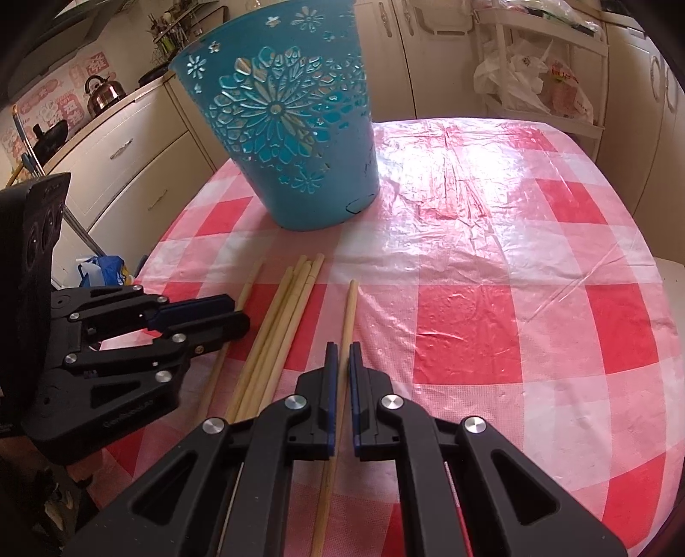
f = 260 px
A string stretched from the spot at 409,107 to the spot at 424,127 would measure 69.9cm.
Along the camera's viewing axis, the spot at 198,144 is 112.3cm out.
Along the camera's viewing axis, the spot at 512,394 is 9.6cm out.
